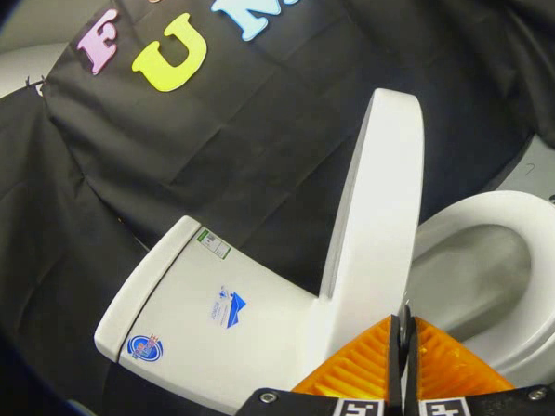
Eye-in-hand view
- What distance is there between the point at (202, 127) and the tank at pixel (204, 309)? Not visible? Then just say "unknown".
- roughly 1.034 meters
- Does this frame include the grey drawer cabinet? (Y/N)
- N
